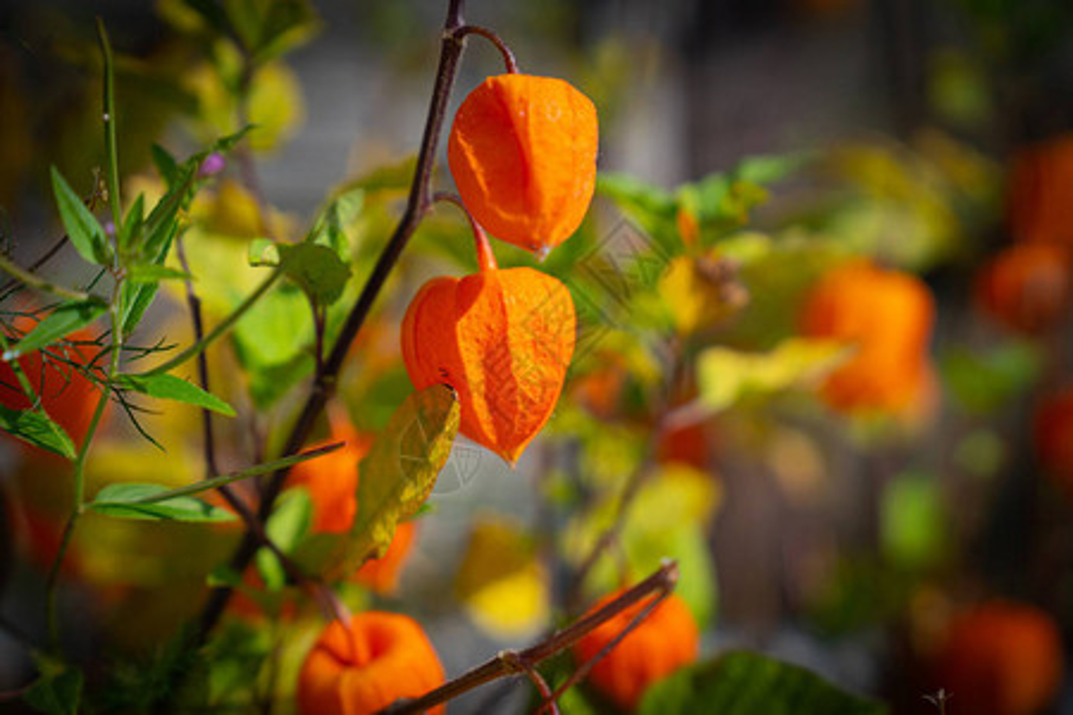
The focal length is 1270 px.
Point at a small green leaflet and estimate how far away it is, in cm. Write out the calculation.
Location: (389, 482)
Edges: (325, 577), (451, 389)
Size in the image = sqrt((451 - 325)^2 + (577 - 389)^2) = 226 px
Actual size ≈ 6.4 cm
Distance = focal length * actual size / size in the image = 1270 * 6.4 / 226 = 36.0 cm
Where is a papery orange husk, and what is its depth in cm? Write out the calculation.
Location: (494, 351)
Edges: (466, 277), (530, 439)
Size in the image = sqrt((530 - 466)^2 + (439 - 277)^2) = 174 px
Actual size ≈ 4.6 cm
Distance = focal length * actual size / size in the image = 1270 * 4.6 / 174 = 33.6 cm
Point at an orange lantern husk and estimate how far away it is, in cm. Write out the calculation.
Location: (525, 158)
Edges: (516, 75), (540, 253)
Size in the image = sqrt((540 - 516)^2 + (253 - 75)^2) = 180 px
Actual size ≈ 4.6 cm
Distance = focal length * actual size / size in the image = 1270 * 4.6 / 180 = 32.5 cm
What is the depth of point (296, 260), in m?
0.349
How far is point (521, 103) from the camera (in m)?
0.325
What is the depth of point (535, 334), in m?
0.336
